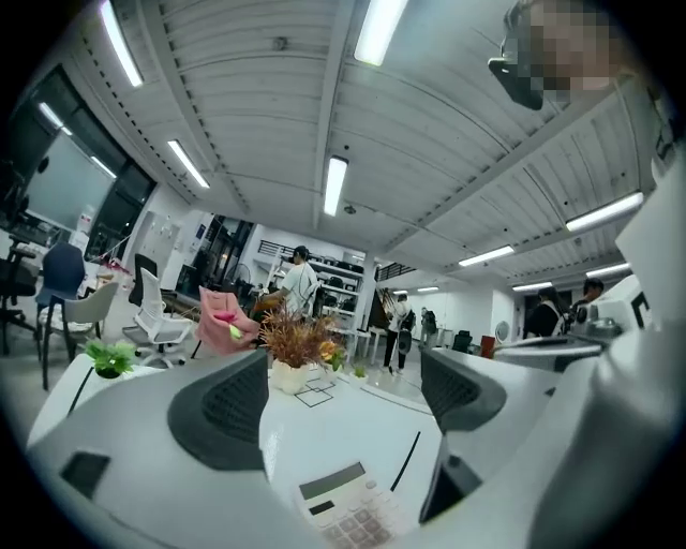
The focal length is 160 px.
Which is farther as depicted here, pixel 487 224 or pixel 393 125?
pixel 487 224

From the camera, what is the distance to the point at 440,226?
2.663 m

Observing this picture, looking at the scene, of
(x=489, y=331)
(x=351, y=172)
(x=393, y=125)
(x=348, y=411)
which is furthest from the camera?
(x=489, y=331)

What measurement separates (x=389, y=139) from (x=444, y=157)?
0.646 m

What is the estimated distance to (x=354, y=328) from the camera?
3205mm

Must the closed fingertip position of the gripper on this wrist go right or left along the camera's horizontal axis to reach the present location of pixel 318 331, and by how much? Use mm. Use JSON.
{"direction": "left", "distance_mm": 81}

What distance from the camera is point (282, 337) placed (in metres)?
0.382

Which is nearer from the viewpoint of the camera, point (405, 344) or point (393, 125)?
point (393, 125)

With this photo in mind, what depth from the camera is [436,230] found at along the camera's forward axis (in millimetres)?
2789

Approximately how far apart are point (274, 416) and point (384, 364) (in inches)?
136.05

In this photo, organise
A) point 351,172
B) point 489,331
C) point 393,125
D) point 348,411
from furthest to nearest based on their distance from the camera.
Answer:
1. point 489,331
2. point 351,172
3. point 393,125
4. point 348,411

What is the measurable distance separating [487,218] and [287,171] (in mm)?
3220

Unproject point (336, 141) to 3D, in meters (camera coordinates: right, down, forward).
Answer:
(-0.112, -1.528, 1.563)

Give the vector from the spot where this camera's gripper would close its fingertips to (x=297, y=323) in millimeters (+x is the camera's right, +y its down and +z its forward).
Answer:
(-135, 78, 296)

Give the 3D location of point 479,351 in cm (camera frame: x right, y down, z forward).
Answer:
(341.3, 199.3, 319.9)

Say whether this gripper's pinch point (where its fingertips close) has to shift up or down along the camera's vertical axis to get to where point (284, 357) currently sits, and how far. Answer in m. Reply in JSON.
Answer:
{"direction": "down", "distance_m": 0.163}

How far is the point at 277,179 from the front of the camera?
234.6 cm

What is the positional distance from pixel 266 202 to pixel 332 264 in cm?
194.5

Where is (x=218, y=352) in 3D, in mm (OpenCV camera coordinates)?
(-1383, 859, 1387)

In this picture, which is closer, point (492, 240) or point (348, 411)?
point (348, 411)

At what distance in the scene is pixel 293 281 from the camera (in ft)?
5.243

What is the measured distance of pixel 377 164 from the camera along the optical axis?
1793 millimetres

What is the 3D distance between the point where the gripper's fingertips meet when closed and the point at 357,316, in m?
3.441

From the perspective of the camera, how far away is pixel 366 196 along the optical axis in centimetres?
244.2

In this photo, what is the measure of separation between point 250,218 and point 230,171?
4.485 ft

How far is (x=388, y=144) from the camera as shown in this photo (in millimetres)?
1477

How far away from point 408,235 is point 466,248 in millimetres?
1368
